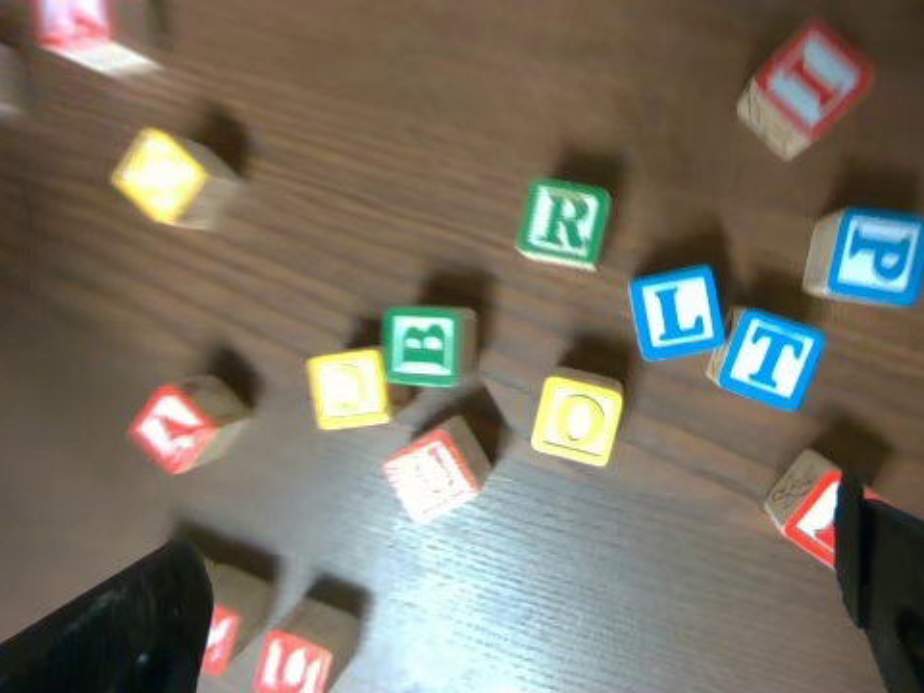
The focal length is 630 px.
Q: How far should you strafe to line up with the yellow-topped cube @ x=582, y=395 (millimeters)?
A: 28 millimeters right.
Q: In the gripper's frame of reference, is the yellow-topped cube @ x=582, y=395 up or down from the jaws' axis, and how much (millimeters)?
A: 45 millimeters down.
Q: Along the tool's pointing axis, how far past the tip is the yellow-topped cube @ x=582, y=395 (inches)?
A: Approx. 5.4 inches.
